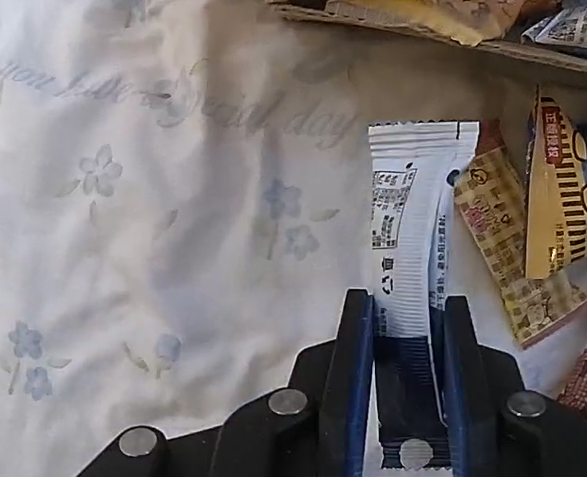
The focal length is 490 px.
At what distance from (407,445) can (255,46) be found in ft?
0.54

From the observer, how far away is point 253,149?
19.3cm

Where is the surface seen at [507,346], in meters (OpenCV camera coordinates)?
(0.086, 0.047, 0.187)

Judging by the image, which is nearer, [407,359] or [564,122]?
[407,359]

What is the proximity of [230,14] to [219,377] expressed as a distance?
0.15 m

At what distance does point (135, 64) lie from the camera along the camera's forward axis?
194mm

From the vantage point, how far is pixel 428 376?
0.10 m

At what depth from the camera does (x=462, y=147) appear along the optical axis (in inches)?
4.57

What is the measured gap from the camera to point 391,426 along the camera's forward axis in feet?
0.36

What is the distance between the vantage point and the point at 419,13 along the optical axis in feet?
0.43

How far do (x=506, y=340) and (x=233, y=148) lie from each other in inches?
5.36

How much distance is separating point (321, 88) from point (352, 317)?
0.400 feet

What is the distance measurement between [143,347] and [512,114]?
18.5cm

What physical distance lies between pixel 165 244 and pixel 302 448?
0.12 meters

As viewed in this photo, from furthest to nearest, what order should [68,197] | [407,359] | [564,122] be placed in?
1. [68,197]
2. [564,122]
3. [407,359]

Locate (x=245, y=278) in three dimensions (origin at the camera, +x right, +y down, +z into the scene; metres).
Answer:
(-0.019, 0.015, 0.187)

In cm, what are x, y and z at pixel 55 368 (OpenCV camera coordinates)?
(-9.9, 5.4, 18.0)

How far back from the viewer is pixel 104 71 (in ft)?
0.64

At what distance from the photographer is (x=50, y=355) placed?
181 mm

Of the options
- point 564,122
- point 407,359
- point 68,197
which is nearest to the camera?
point 407,359

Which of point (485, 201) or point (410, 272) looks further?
point (485, 201)

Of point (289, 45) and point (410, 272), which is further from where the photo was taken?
point (289, 45)

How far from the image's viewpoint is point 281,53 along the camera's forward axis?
0.20 m
